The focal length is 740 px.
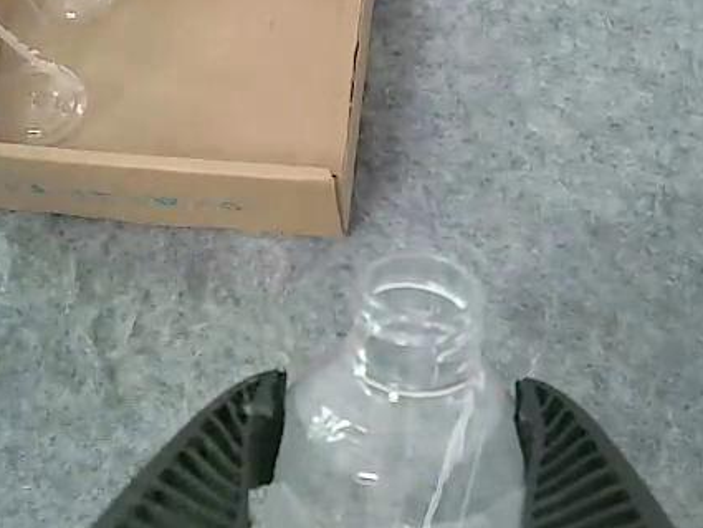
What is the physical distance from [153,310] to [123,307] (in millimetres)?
11

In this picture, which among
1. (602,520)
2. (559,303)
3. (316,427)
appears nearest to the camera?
(602,520)

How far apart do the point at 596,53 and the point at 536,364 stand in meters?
0.140

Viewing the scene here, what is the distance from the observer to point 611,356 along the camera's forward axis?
0.270m

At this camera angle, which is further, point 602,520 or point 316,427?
point 316,427

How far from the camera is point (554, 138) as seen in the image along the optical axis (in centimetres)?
30.3

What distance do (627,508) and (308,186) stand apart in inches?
6.59

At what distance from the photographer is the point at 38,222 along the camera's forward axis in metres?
0.308

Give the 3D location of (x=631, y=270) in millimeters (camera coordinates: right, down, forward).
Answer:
(109, 2, 281)

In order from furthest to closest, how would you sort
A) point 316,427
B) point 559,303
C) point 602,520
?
point 559,303 → point 316,427 → point 602,520

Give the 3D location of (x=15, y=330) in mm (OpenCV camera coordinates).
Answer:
(-124, 25, 294)

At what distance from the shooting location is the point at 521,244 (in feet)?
0.947

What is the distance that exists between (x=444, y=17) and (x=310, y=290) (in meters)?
0.136

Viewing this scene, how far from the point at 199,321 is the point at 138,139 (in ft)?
0.267

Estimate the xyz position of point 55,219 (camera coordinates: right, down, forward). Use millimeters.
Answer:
(-115, -17, 308)

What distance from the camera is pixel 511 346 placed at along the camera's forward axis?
27.5cm

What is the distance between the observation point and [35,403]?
0.284 m

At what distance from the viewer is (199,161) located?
24.7cm

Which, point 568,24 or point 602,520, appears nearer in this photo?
point 602,520

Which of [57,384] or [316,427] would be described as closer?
[316,427]

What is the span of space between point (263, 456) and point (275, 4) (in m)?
0.255

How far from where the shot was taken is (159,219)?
293mm

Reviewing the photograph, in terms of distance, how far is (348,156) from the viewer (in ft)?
0.872
